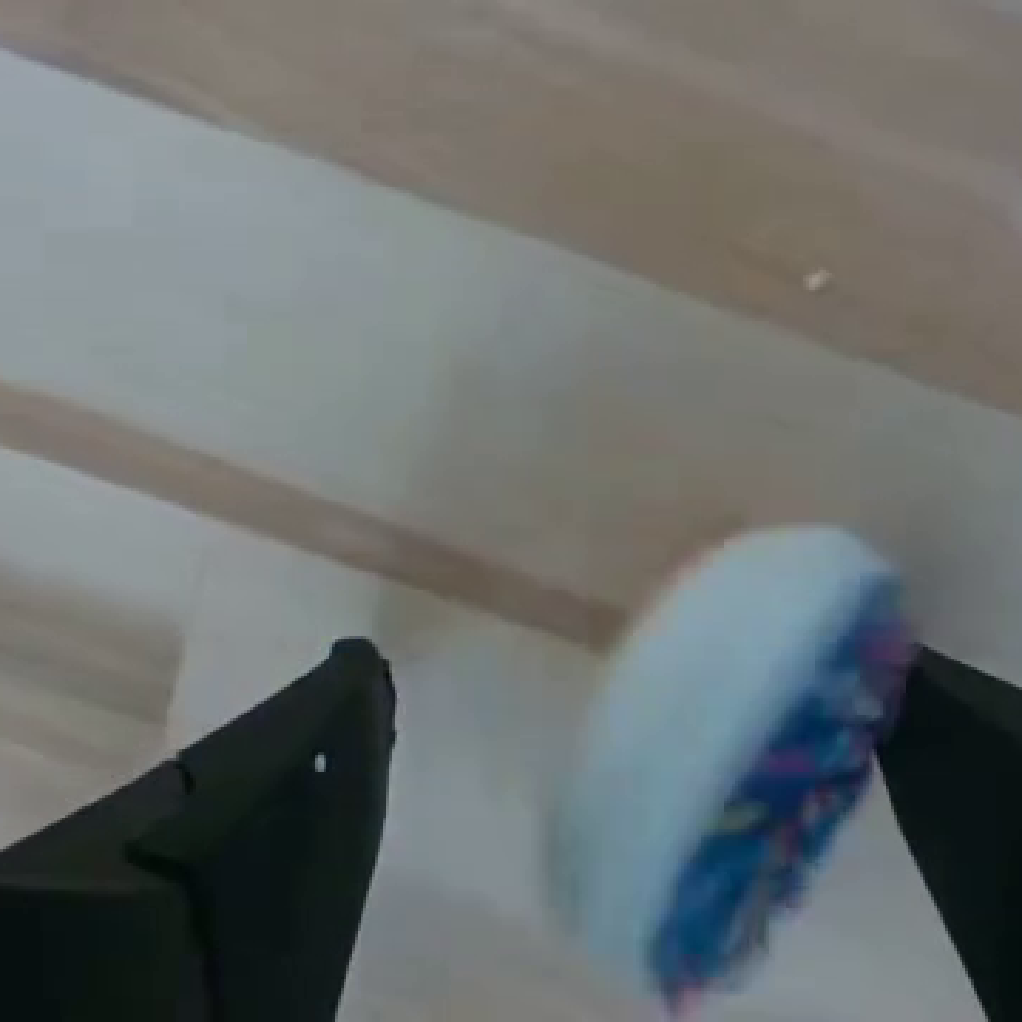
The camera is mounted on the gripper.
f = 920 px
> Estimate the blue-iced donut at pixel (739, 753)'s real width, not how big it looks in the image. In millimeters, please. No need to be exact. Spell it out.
Thirty-one millimetres
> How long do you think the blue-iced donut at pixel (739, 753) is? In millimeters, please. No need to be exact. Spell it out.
Fifty-four millimetres
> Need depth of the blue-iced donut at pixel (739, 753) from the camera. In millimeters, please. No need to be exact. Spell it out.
Ninety-five millimetres
